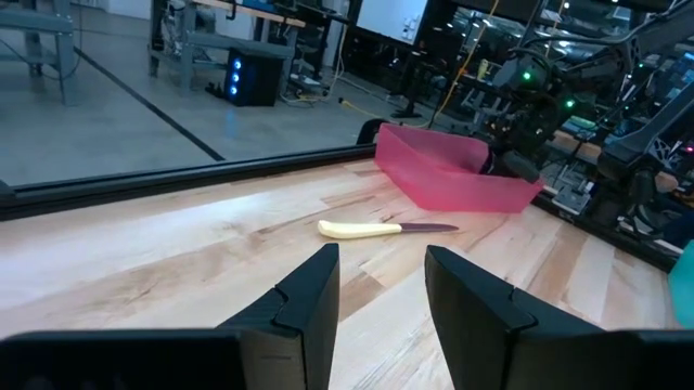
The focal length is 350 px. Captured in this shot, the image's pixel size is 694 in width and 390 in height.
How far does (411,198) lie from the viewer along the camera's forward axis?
0.530m

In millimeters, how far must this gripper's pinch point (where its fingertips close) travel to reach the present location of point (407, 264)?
279

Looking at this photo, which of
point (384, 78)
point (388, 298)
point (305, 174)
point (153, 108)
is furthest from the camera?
point (384, 78)

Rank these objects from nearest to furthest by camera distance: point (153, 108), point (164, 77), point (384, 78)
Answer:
1. point (153, 108)
2. point (164, 77)
3. point (384, 78)

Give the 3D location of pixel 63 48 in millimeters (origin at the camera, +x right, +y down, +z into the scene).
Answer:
(-1797, -941, 2175)

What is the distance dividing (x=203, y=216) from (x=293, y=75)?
391.3 centimetres

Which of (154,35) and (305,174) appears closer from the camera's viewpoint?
(305,174)

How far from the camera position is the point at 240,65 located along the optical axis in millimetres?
2992

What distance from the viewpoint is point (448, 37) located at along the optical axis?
3616mm

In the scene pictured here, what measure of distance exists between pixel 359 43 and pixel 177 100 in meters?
2.940

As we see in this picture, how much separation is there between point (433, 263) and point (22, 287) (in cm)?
27.6

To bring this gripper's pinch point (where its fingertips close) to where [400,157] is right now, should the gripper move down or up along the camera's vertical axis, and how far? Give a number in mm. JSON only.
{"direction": "up", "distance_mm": 82}

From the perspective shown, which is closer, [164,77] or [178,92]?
[178,92]

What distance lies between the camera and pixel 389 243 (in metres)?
0.406

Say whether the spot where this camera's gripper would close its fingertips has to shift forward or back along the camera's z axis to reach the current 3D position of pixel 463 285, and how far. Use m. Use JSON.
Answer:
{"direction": "back", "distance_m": 0.033}

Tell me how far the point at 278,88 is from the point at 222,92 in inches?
20.10

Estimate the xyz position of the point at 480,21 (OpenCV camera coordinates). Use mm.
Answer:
(1466, -1999, 3928)

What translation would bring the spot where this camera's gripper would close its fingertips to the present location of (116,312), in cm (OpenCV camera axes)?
(-16.6, 5.7, 12.3)

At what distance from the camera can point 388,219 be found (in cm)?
45.6

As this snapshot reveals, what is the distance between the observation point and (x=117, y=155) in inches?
75.30

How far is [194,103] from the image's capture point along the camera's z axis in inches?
115.60

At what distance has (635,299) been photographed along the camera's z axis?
17.94 inches

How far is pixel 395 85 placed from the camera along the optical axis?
16.067ft

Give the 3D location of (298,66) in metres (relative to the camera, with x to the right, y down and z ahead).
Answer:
(-0.617, -1.567, 4.164)

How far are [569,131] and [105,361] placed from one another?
2.141 meters

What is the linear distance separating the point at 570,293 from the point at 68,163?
2.138 metres

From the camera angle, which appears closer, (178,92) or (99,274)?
(99,274)
